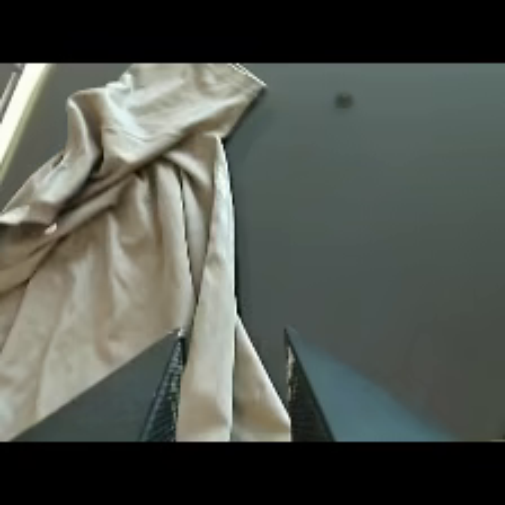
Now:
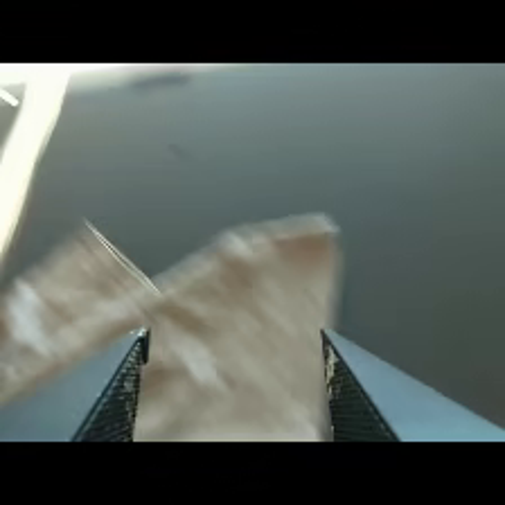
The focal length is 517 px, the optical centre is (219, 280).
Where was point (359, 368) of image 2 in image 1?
on the gripper
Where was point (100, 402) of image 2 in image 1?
on the gripper
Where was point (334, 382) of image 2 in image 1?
on the gripper
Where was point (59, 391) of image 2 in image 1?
on the gripper
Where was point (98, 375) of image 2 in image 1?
on the gripper
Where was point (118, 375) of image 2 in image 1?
on the gripper
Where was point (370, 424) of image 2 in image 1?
on the gripper
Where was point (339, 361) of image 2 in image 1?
on the gripper
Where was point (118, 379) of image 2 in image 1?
on the gripper
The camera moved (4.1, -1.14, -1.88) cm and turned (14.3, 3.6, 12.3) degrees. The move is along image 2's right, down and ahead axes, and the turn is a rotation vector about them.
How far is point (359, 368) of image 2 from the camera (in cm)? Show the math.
Match in image 1: it moves with the camera, so can't triangulate
Depth ≈ 13.8 cm
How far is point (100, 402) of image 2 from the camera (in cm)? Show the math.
Match in image 1: it moves with the camera, so can't triangulate
Depth ≈ 12.3 cm
